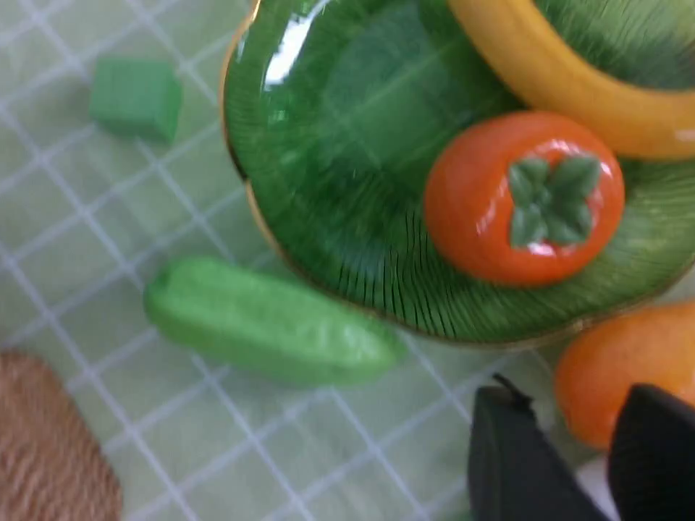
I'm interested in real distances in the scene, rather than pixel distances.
Prompt: What's the length of the vector from the point at [533, 141] to the point at [177, 384]? A rough figure will do.
Response: 207 millimeters.

Prompt: Find the distance between the point at [533, 141] and the camera. A rough figure will do.
Response: 264 millimeters.

Prompt: Are the camera and the point at [468, 289] less than 200 millimeters apart? Write 1 for yes and 0 for no.
Response: 0

Prompt: Judge whether the point at [399, 118] lies more than 200 millimeters away from the camera. Write 1 for yes and 0 for no.
Response: 1

Prompt: Estimate the camera's range to the point at [113, 364]. A rough figure will do.
Response: 334 millimeters.

